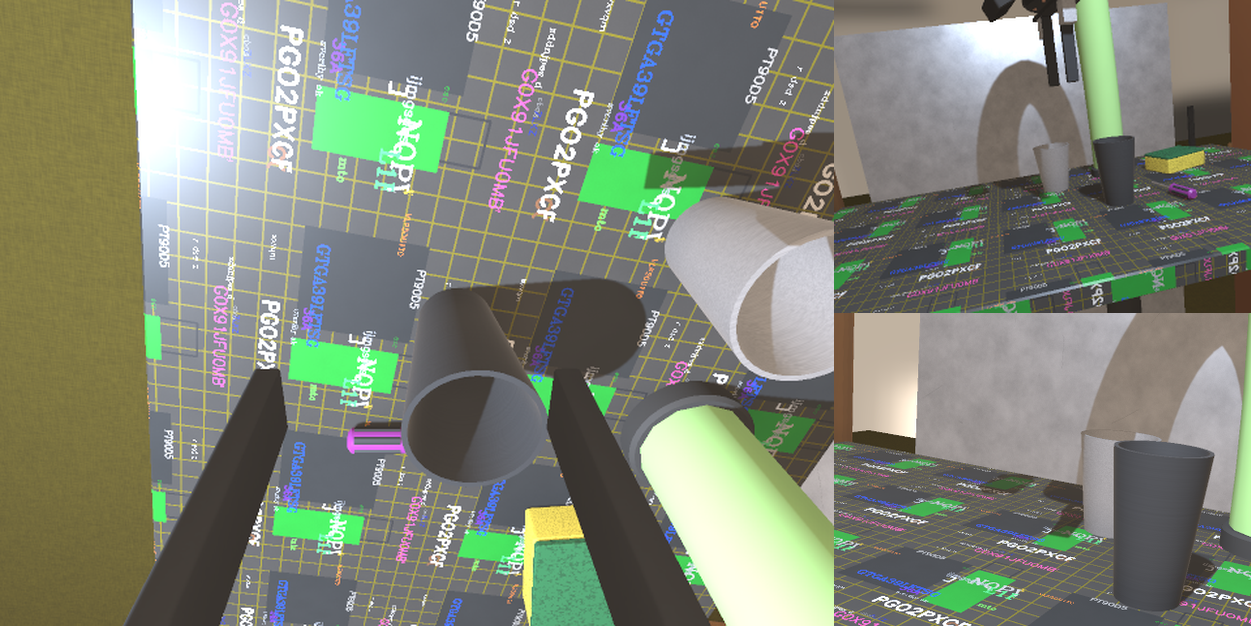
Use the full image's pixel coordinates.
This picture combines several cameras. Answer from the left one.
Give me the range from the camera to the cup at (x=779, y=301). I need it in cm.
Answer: Approximately 29.8 cm.
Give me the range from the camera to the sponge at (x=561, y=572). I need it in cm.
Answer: Approximately 40.9 cm.
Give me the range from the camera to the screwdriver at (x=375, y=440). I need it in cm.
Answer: Approximately 37.3 cm.
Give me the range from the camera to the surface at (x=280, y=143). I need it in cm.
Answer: Approximately 29.7 cm.
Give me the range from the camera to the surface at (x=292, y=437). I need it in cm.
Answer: Approximately 39.3 cm.
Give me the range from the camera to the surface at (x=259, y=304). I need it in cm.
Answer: Approximately 34.2 cm.
